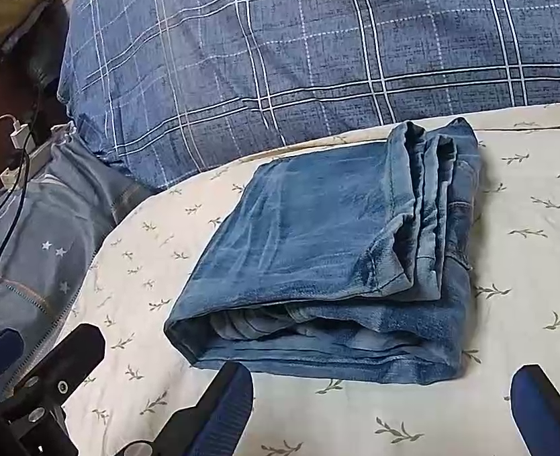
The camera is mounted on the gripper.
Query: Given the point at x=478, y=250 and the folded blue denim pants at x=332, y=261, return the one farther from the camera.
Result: It's the point at x=478, y=250.
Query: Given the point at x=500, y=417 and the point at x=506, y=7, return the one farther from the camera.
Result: It's the point at x=506, y=7.
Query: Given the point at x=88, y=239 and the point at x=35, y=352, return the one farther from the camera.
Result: It's the point at x=88, y=239.
